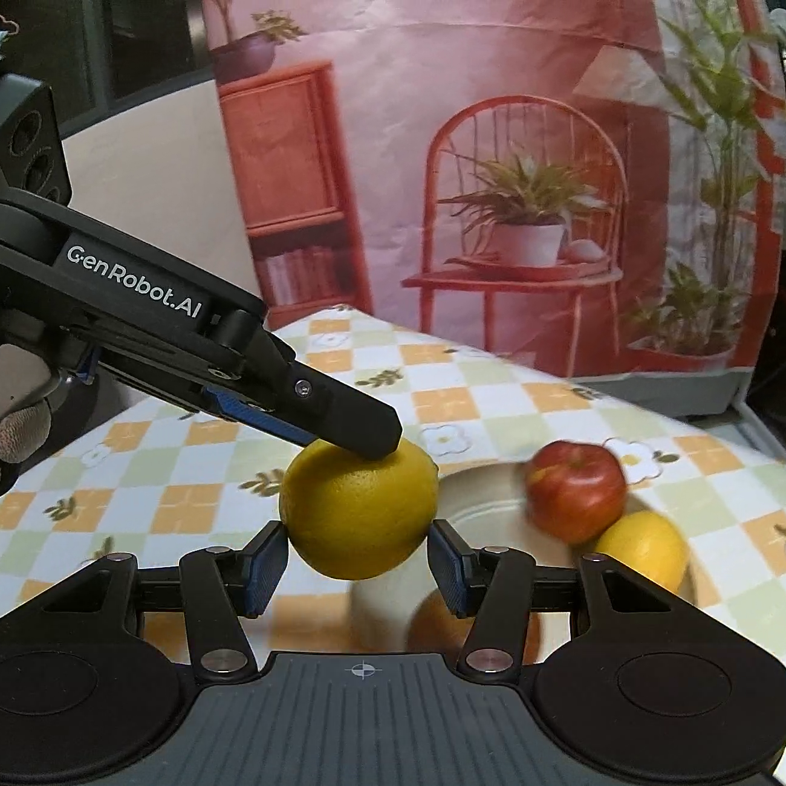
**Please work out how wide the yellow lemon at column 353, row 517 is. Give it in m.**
roughly 0.049 m

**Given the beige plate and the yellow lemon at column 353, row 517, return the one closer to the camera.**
the yellow lemon

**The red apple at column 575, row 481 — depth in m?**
roughly 0.226 m

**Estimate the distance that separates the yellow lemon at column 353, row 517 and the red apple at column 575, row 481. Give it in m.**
roughly 0.156 m

